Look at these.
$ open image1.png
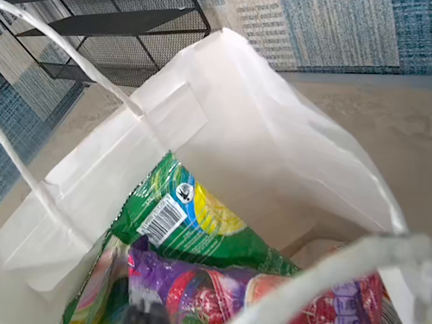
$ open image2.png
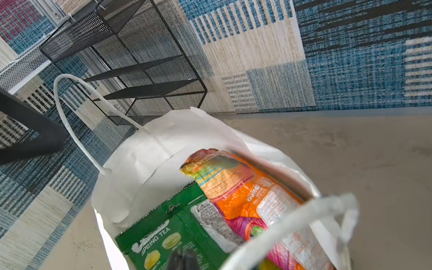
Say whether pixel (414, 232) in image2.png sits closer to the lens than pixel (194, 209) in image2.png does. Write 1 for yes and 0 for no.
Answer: 0
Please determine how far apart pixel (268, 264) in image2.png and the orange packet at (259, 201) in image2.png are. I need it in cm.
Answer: Around 4.9cm
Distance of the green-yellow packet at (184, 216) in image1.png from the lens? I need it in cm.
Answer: Around 24.7cm
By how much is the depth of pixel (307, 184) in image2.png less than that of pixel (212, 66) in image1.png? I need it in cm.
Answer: 5.2cm
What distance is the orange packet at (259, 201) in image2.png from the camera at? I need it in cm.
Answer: Around 19.6cm
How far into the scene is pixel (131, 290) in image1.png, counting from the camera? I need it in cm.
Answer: Around 23.5cm
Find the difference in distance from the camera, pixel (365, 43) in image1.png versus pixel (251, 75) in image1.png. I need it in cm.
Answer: Around 29.3cm
